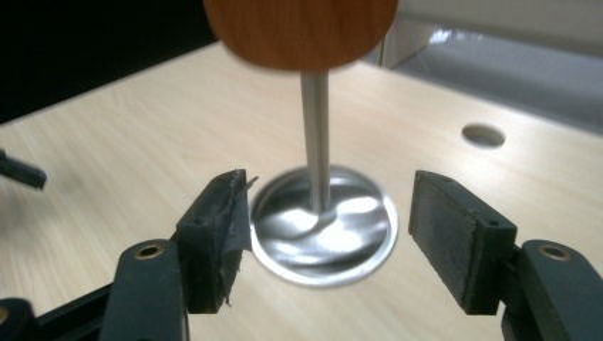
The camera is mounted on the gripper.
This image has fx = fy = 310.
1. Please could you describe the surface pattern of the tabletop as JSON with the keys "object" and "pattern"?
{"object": "tabletop", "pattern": "wood grain"}
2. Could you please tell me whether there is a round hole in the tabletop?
Yes, there is.
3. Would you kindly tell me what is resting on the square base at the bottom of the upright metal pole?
The base at the bottom of the pole is round rather than square, and only the pole rises from it.
4. What's the camera's distance to the pole located at (313,135)? Answer in cm. A rough figure will do. Write numbers in words.
Twenty-five centimetres.
